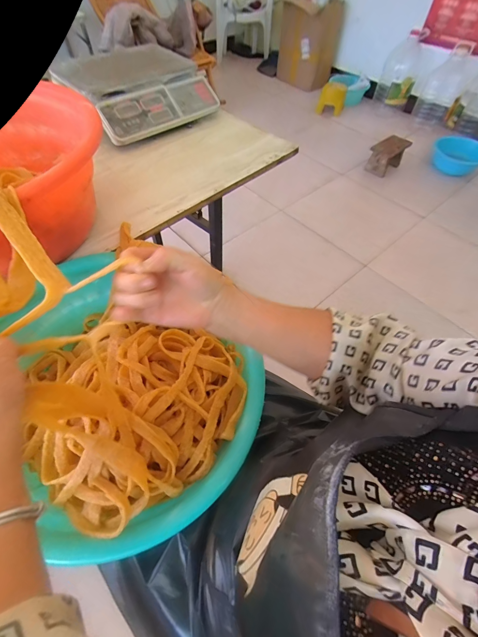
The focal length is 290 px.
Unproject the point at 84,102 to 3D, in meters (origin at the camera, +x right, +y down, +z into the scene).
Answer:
(-0.254, -0.357, 0.482)

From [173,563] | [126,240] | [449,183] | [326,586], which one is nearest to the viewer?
[326,586]

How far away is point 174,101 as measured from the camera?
0.79 m

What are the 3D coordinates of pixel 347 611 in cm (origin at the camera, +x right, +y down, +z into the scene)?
(6.1, 16.6, 16.5)

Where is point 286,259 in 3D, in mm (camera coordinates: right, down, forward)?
(259, -326, 1600)

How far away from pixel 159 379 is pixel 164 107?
0.75m

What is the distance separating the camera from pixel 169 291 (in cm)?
31.6

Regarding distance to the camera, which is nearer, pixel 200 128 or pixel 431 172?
pixel 200 128

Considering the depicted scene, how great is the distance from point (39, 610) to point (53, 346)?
0.20 metres

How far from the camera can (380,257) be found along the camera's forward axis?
5.232 feet

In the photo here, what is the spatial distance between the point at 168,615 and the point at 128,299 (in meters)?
0.40

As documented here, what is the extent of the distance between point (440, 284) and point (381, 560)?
1573mm

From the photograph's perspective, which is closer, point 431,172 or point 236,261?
point 236,261

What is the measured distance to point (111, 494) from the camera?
34.1cm

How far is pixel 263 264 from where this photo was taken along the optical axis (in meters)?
1.62

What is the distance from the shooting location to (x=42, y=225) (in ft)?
1.38

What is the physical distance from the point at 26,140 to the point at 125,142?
21.1 centimetres

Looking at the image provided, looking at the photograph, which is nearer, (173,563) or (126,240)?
(173,563)

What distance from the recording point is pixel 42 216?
415 millimetres

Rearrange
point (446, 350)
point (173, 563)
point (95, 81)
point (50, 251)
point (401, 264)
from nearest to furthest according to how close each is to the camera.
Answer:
point (446, 350) → point (173, 563) → point (50, 251) → point (95, 81) → point (401, 264)

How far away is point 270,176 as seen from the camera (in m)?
2.16

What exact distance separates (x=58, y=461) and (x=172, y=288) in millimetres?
266

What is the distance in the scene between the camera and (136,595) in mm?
385
